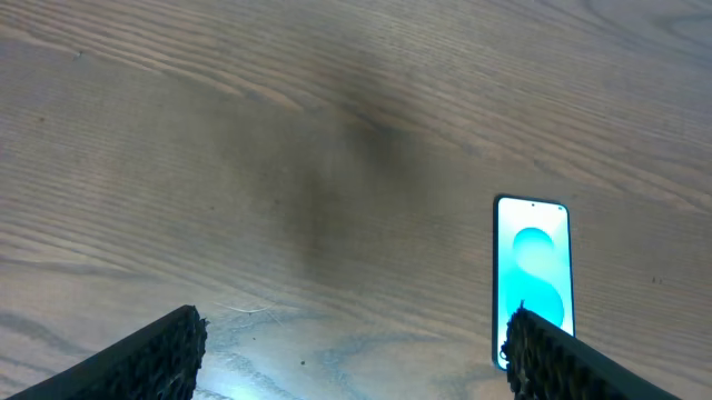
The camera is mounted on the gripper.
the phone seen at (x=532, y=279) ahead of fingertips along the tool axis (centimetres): 20
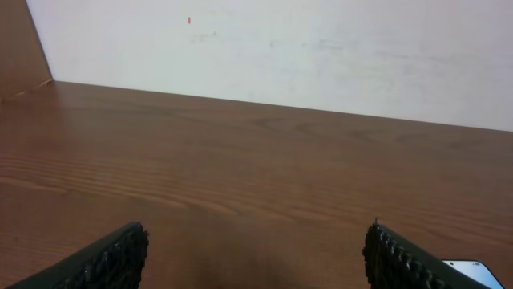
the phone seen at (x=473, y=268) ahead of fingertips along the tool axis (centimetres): 12
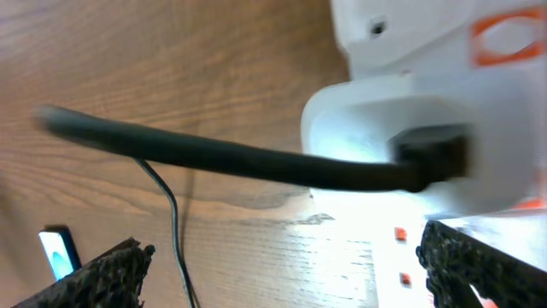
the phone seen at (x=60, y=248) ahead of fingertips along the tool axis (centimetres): 20
